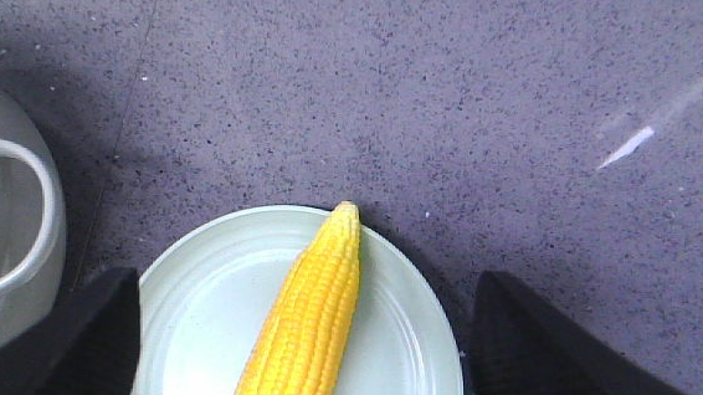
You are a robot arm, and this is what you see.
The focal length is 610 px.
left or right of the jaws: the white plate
left
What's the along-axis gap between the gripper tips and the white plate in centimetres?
21.4 cm
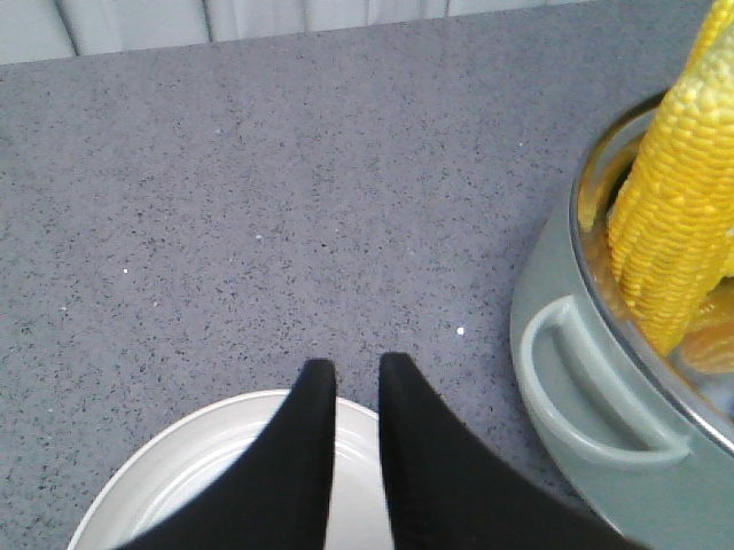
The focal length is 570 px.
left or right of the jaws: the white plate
left
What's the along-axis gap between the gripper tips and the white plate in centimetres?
14.5 cm
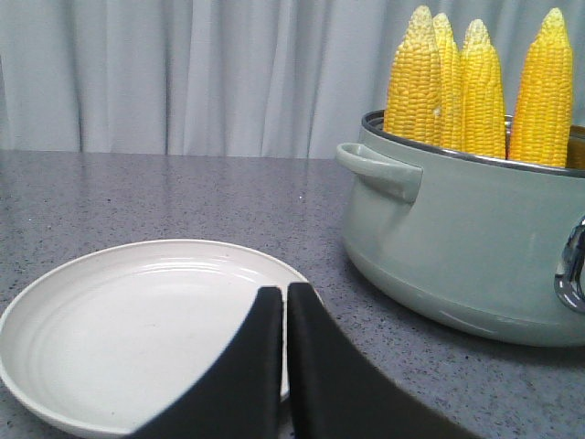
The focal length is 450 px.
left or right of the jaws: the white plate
left
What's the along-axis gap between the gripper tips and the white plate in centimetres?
14.3 cm
